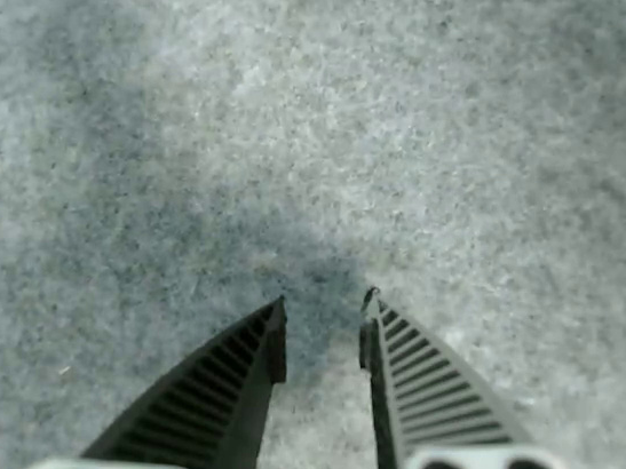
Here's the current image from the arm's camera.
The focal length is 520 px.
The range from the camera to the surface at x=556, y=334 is 123 mm.
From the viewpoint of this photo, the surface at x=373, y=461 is 127 mm away.
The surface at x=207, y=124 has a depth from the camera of 139 mm.
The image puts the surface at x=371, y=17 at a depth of 133 mm.
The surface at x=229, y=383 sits 102 mm from the camera.
